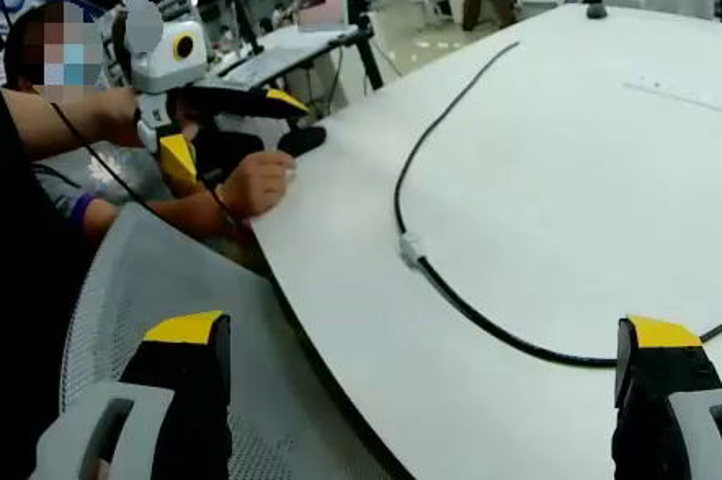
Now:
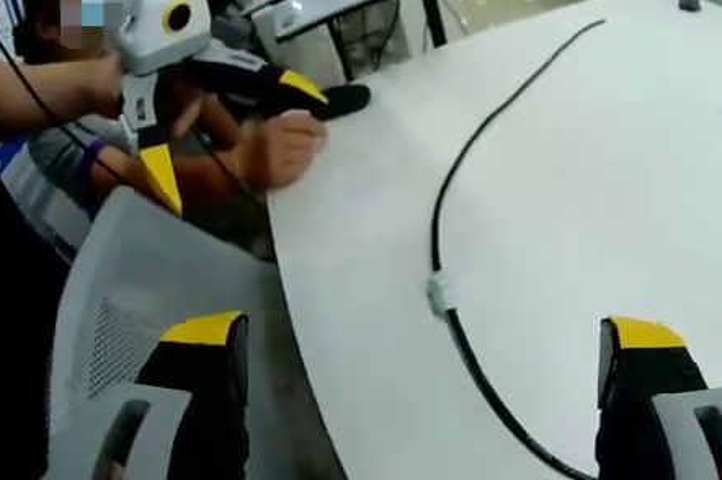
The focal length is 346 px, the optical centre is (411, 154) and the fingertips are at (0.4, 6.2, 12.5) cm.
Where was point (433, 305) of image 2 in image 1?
[407, 261]
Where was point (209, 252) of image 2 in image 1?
[210, 264]
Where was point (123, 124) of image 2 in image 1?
[140, 132]
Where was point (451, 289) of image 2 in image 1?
[419, 243]
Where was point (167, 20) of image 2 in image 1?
[176, 48]
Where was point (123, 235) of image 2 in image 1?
[133, 250]
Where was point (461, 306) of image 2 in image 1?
[430, 258]
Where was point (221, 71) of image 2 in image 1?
[216, 93]
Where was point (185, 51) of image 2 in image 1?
[188, 77]
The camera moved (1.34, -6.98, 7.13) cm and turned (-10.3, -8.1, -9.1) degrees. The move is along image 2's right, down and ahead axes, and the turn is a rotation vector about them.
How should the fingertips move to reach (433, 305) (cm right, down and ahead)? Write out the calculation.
Match in image 1: (407, 261)
Lens distortion: small
Without the rotation = (407, 261) rotated by (10.3, 8.1, 9.1) degrees = (444, 198)
Disparity in y = 198 − 305 = -107 px
Pixels from centre = 198 − 154 = 44 px
Depth = (focal length × move down − pixels from centre × move ahead) / disparity = (346 × (-6.98) − 44 × 7.13) / (-107) = (-2415.08 − 313.72) / (-107) = -2728.8 / (-107) = 25.5 cm
Right of the camera ≈ 1.8 cm
Down from the camera ≈ 12.0 cm
From the fingertips = (right, down, depth) − fingertips = (1.8, 12.0, 25.5) − (0.4, 6.2, 12.5) = (1.4, 5.8, 13.0) cm
If I closed now, would that point be between the fingertips? no
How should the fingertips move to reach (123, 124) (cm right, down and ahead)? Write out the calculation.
Match in image 1: (140, 132)
Lens distortion: too large to triangulate
Estimated depth ≈ 18.2 cm
Right of the camera ≈ -20.5 cm
Down from the camera ≈ -2.1 cm
From the fingertips = (right, down, depth) − fingertips = (-20.5, -2.1, 18.2) − (0.4, 6.2, 12.5) = (-20.9, -8.3, 5.7) cm
If I closed now, would that point be between the fingertips? no
